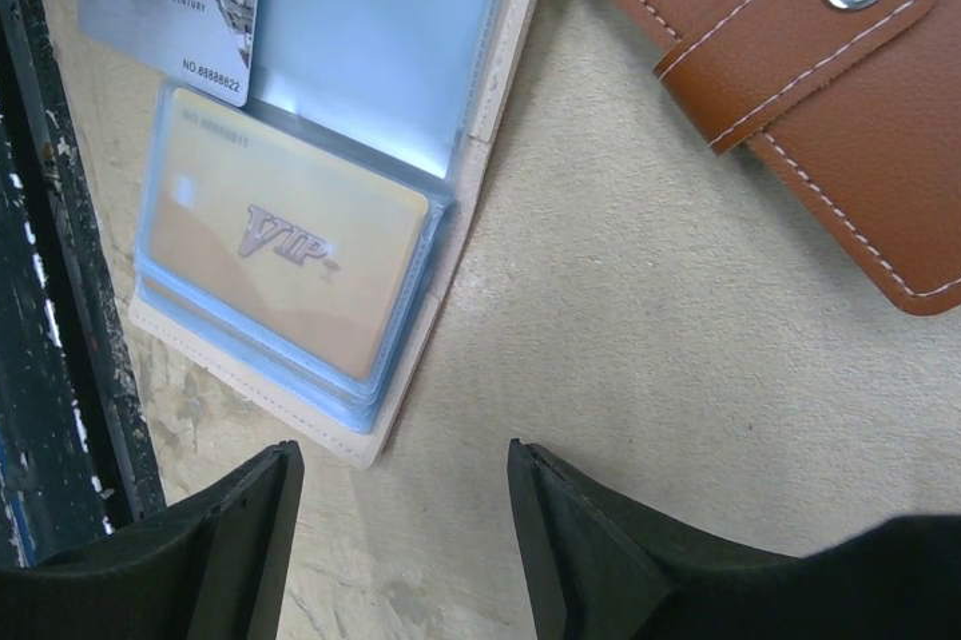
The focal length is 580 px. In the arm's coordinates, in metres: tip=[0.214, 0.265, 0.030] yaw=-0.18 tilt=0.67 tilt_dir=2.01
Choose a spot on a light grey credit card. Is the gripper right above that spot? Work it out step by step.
Light grey credit card: pixel (187, 35)
Spot straight below the gripper: (436, 400)
Offset right in the picture ≈ -0.076 m
Offset up in the picture ≈ 0.101 m
Picture right, in the arm's axes = (cos(yaw), sin(yaw)) = (cos(-0.18), sin(-0.18)) = (0.984, -0.179)
Picture up, in the arm's axes = (-sin(yaw), cos(yaw)) = (0.179, 0.984)
Move = offset right × picture right + offset up × picture up = -0.076 × (0.984, -0.179) + 0.101 × (0.179, 0.984) = (-0.057, 0.113) m
Goal = tip + move = (0.214, 0.265) + (-0.057, 0.113) = (0.157, 0.378) m
Length of the move = √((-0.057)² + 0.113²) = 0.127 m
Lined up (within 0.02 m)? 0.127 ≥ 0.02, so no
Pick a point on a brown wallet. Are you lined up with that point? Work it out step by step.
Brown wallet: pixel (817, 79)
Spot straight below the gripper: (436, 400)
Offset right in the picture ≈ 0.076 m
Offset up in the picture ≈ 0.080 m
Picture right, in the arm's axes = (cos(yaw), sin(yaw)) = (cos(-0.18), sin(-0.18)) = (0.984, -0.179)
Picture up, in the arm's axes = (-sin(yaw), cos(yaw)) = (0.179, 0.984)
Move = offset right × picture right + offset up × picture up = 0.076 × (0.984, -0.179) + 0.080 × (0.179, 0.984) = (0.089, 0.065) m
Goal = tip + move = (0.214, 0.265) + (0.089, 0.065) = (0.303, 0.330) m
Length of the move = √(0.089² + 0.065²) = 0.110 m
Lined up (within 0.02 m)? 0.110 ≥ 0.02, so no
